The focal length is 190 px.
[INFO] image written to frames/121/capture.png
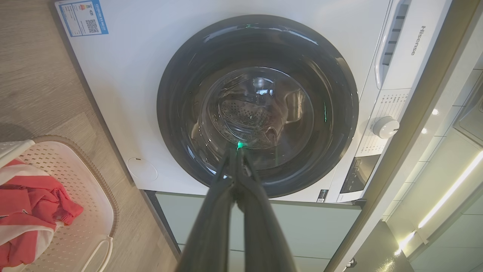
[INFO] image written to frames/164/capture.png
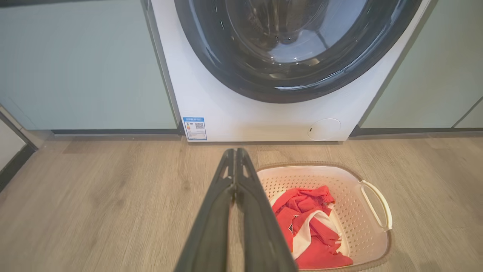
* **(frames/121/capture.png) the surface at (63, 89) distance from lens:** 17.7 inches
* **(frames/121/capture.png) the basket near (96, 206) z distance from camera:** 17.0 inches
